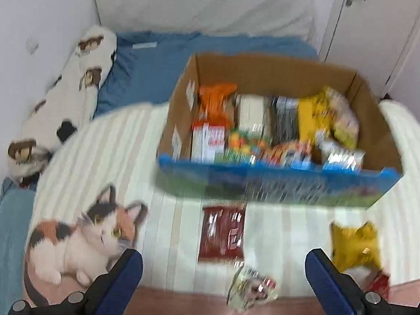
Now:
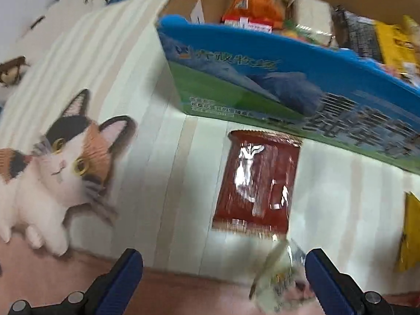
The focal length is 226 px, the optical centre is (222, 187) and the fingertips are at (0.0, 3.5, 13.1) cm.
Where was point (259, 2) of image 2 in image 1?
[214, 113]
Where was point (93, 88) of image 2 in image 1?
[116, 184]
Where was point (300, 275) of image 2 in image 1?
[253, 283]
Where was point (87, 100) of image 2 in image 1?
[113, 191]
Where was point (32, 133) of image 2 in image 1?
[74, 211]
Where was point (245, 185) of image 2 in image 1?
[213, 237]
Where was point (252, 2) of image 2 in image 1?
[209, 113]
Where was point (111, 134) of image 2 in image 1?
[133, 214]
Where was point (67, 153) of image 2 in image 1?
[105, 225]
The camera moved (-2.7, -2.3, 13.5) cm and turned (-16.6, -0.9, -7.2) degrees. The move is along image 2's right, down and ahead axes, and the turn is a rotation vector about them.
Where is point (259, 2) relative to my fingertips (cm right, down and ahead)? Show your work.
Match in image 1: (214, 113)
Lens distortion: too large to triangulate
Estimated depth ≈ 18.9 cm
Right of the camera ≈ 4.2 cm
Down from the camera ≈ -21.0 cm
Offset = (right, down, depth) - fingertips = (4.2, -21.0, 18.9) - (0.0, 3.5, 13.1) = (4.2, -24.5, 5.8) cm
Between the fingers? no
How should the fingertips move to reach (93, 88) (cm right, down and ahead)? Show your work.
Match in image 1: (116, 184)
Lens distortion: too large to triangulate
Estimated depth ≈ 18.9 cm
Right of the camera ≈ -13.3 cm
Down from the camera ≈ -10.2 cm
Offset = (right, down, depth) - fingertips = (-13.3, -10.2, 18.9) - (0.0, 3.5, 13.1) = (-13.3, -13.7, 5.8) cm
Between the fingers? no
